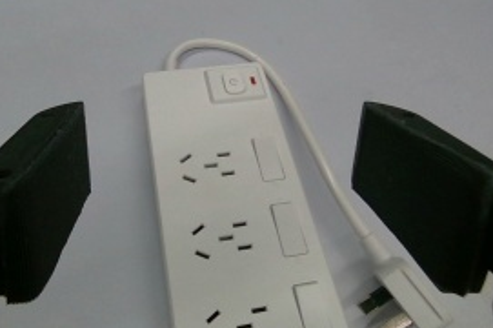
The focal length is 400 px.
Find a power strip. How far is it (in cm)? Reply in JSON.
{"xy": [248, 274], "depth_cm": 20.5}
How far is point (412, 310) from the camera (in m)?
0.193
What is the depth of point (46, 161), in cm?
8.1
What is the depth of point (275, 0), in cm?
35.5
